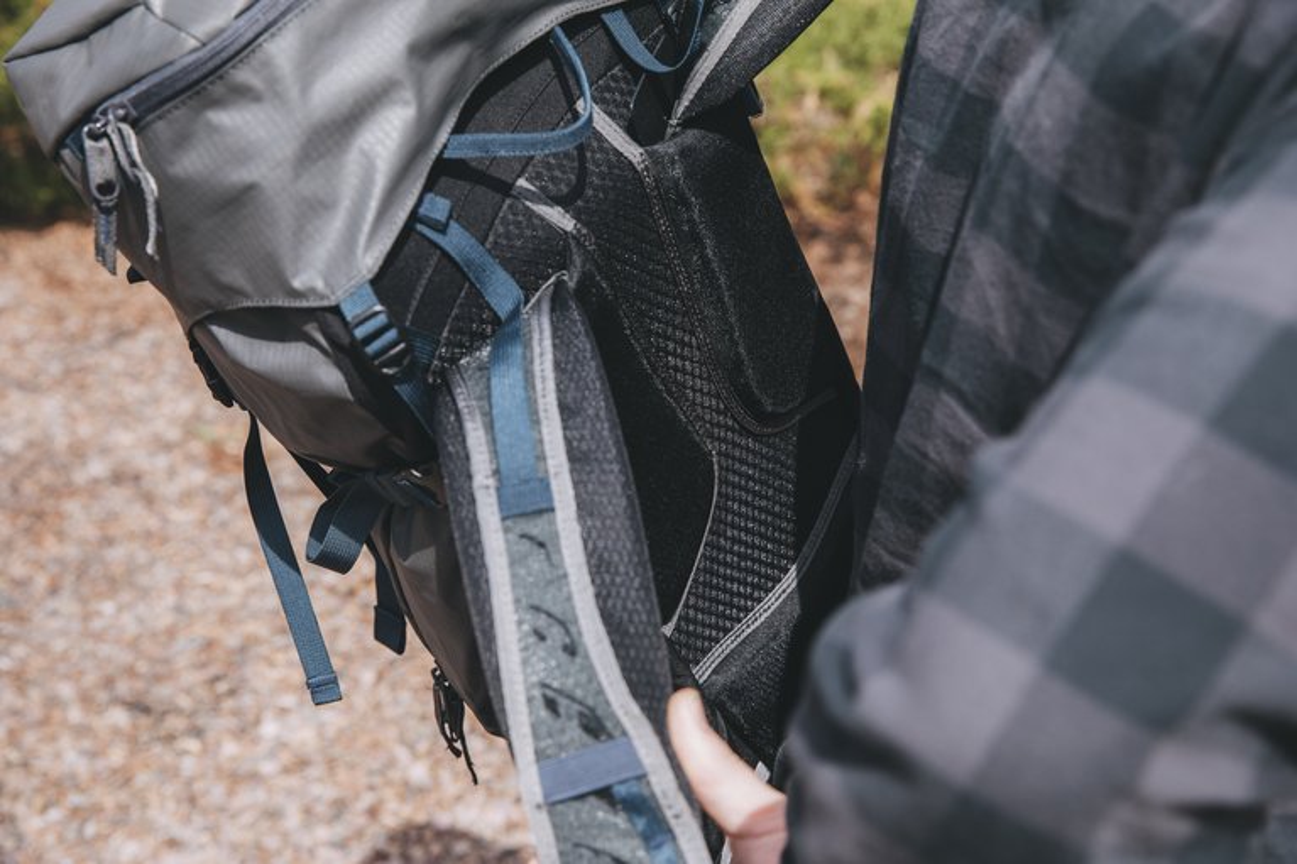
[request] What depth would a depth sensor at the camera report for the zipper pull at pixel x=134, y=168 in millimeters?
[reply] About 975 millimetres.
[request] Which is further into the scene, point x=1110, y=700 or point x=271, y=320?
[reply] Point x=271, y=320.
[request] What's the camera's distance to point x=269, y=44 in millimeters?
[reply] About 976 millimetres.
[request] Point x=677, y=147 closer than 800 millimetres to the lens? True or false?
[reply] False.
